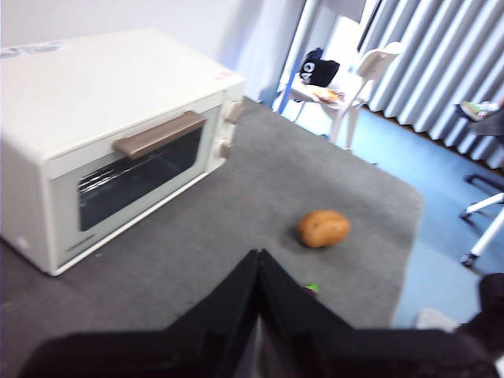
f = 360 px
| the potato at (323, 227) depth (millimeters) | 591 |
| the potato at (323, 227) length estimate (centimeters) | 9.6 |
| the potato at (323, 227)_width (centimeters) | 6.0 |
